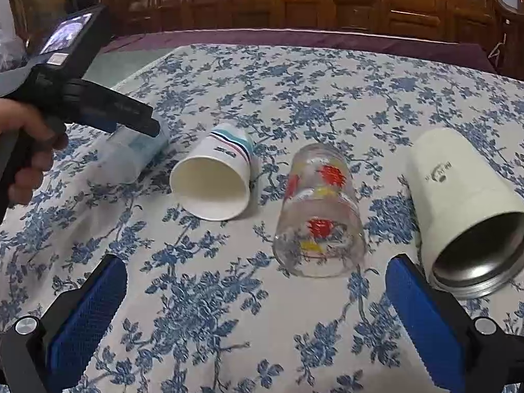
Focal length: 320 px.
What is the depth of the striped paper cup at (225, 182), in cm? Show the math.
Actual span: about 7.2 cm
Edge pixels: (191, 148), (249, 206)
Span in pixels = sqrt((249 - 191)^2 + (206 - 148)^2) = 82 px
Depth = focal length * actual span / span in pixels = 320 * 7.2 / 82 = 28.1 cm
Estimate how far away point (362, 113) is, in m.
0.421
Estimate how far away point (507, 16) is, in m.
0.692
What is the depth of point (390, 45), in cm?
97.3
